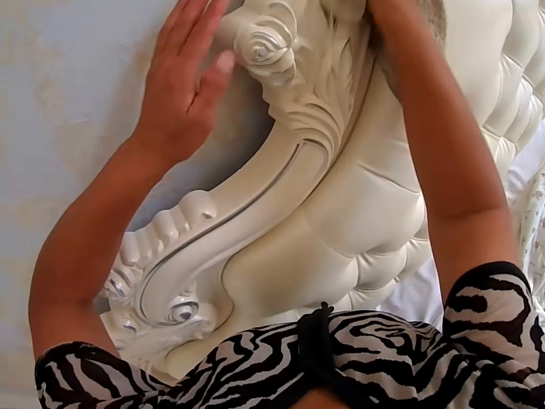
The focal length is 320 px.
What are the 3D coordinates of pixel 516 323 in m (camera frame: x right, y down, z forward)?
(0.184, 0.098, 0.181)

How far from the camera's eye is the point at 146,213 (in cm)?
44.0

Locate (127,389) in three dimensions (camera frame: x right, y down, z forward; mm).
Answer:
(-137, 175, 241)

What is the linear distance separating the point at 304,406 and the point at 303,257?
10.16 inches

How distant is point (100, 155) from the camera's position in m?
0.326

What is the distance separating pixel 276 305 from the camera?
53.6cm

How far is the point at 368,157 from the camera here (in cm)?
40.3

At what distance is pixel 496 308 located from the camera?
0.197 m

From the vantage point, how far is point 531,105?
571mm

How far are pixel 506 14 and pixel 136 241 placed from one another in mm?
617

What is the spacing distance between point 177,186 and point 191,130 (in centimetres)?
21.2

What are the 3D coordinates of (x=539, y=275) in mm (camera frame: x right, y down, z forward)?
(746, 226, 655)

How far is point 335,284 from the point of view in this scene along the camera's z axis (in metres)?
0.574

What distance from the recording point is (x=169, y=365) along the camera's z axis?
0.598 metres

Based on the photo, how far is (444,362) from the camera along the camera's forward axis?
197 mm

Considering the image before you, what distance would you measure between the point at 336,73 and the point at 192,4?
16.1 centimetres
